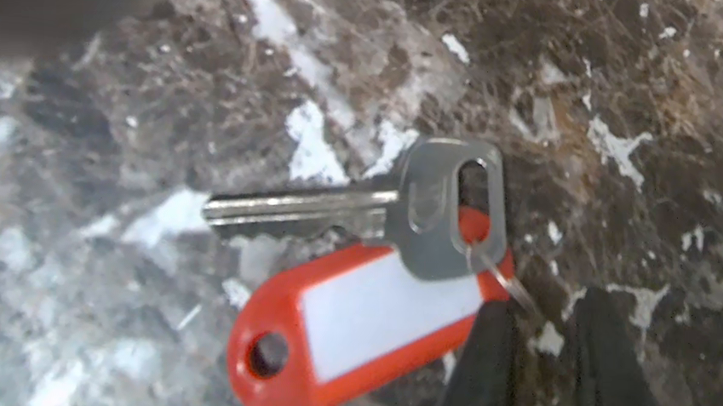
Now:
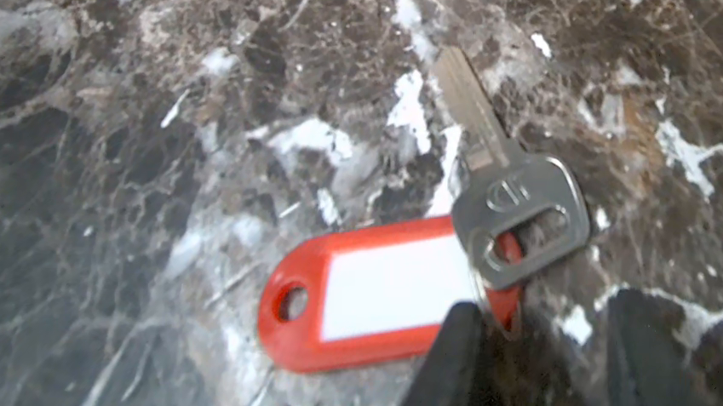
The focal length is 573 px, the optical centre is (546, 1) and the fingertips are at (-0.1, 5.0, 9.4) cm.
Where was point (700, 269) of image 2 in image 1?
[643, 256]
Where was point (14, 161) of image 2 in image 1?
out of view
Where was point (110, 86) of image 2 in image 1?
out of view
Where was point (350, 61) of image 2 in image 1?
[210, 102]
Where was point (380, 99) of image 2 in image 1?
[271, 147]
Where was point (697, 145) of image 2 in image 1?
[625, 138]
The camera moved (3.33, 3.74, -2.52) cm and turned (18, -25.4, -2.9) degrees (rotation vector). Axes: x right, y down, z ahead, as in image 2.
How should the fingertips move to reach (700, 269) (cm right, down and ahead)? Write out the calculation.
Same point in image 1: (643, 256)
Lens distortion: small
With the camera's turn undone = (643, 256) rotated by (-18, 25.4, 2.9) degrees = (996, 639)
Parallax in y = 639 - 269 = 370 px
Pixels from centre = 639 - 1 = 638 px
Depth = (focal length * move down - pixels from centre * move ahead) / parallax = (573 * 3.74 - 638 * (-2.52)) / 370 = (2143.02 - (-1607.76)) / 370 = 3750.78 / 370 = 10.1 cm
Right of the camera ≈ 2.7 cm
Down from the camera ≈ 4.4 cm
Offset = (right, down, depth) - fingertips = (2.7, 4.4, 10.1) - (-0.1, 5.0, 9.4) = (2.8, -0.6, 0.7) cm
If I closed now, would that point be between the fingertips? maybe
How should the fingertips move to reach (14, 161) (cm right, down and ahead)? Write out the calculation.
Same point in image 1: out of view, so can't triangulate
Depth ≈ 13.3 cm
Right of the camera ≈ -12.4 cm
Down from the camera ≈ 3.5 cm
Offset = (right, down, depth) - fingertips = (-12.4, 3.5, 13.3) - (-0.1, 5.0, 9.4) = (-12.3, -1.5, 3.9) cm
If I closed now, would that point be between the fingertips? no
